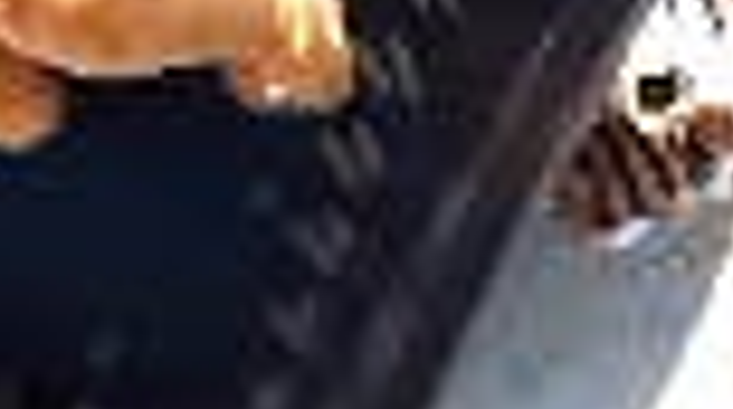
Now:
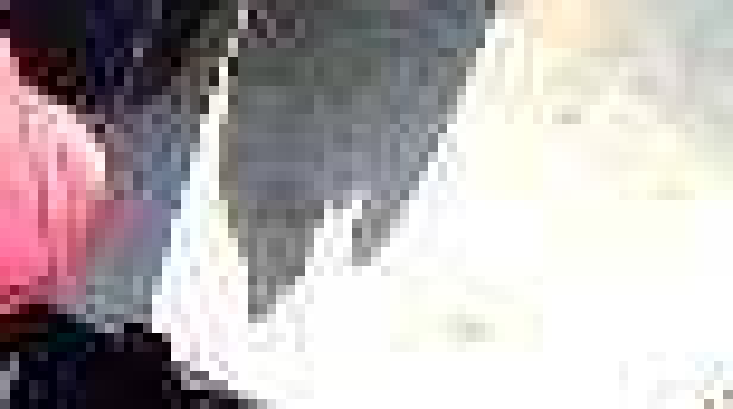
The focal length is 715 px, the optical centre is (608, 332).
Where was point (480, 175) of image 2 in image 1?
out of view
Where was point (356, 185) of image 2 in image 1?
out of view
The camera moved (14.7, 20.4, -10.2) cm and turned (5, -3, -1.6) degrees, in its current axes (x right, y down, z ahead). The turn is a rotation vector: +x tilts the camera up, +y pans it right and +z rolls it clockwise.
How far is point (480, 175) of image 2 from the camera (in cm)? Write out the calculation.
Match in image 1: out of view, so can't triangulate
Estimated depth ≈ 47.7 cm
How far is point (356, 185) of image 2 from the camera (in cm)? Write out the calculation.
Match in image 1: out of view, so can't triangulate
Estimated depth ≈ 45.2 cm
